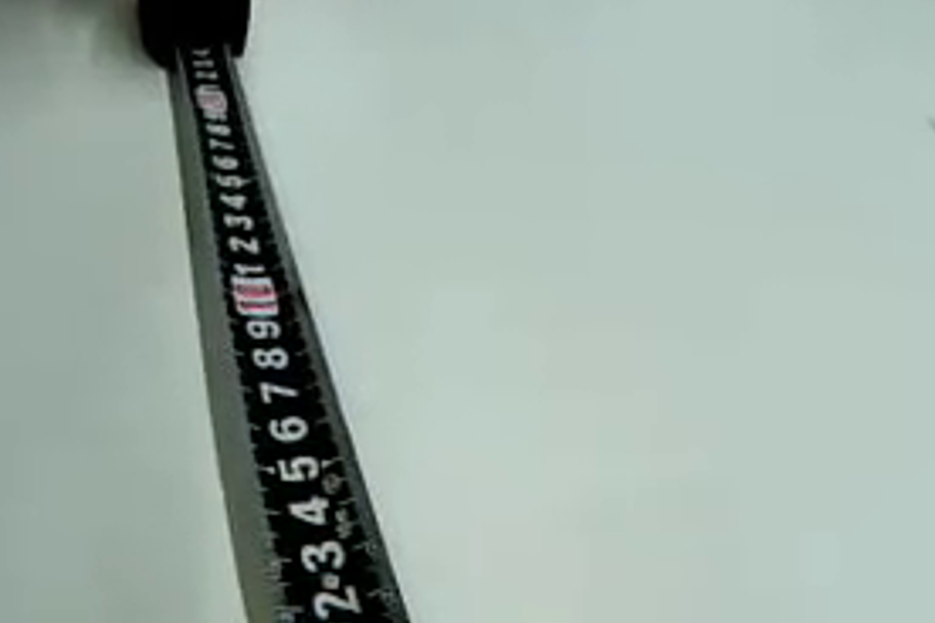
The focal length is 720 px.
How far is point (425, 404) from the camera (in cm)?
16.4
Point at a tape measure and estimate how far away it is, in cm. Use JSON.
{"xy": [296, 492], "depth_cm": 14.6}
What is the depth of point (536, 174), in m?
0.23
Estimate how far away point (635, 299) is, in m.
0.19
